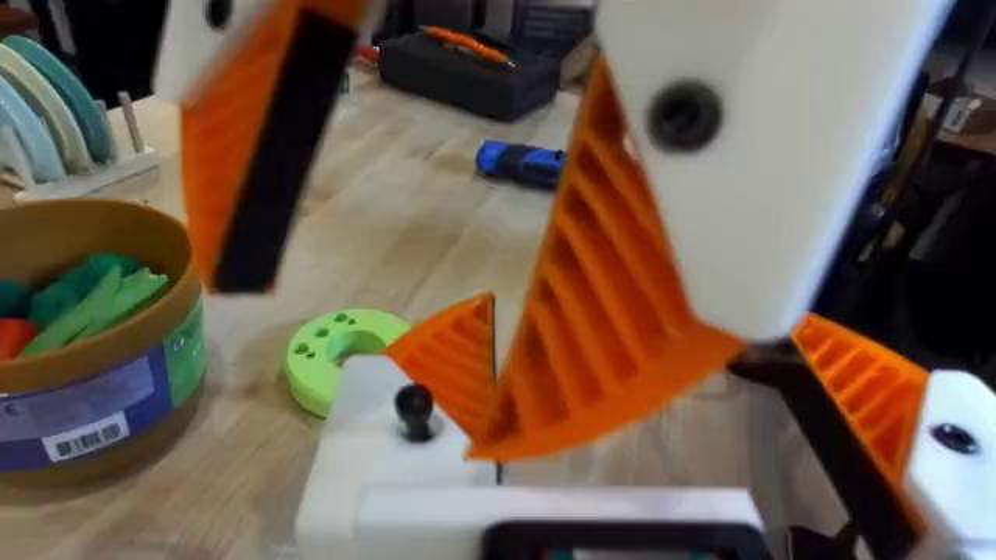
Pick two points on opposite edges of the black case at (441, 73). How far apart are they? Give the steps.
Real size: about 26.6 cm
Opposite edges: (380, 62), (555, 94)
Size in the image = sqrt((555 - 380)^2 + (94 - 62)^2) = 178 px
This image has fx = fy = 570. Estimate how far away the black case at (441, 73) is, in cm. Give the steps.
Depth = focal length * real size / size in the image = 570 * 26.6 / 178 = 85.2 cm
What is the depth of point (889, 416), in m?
0.182
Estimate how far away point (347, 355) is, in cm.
38.5
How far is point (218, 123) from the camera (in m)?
0.170
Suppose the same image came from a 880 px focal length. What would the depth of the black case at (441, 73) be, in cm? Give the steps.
Depth = focal length * real size / size in the image = 880 * 26.6 / 178 = 131.5 cm
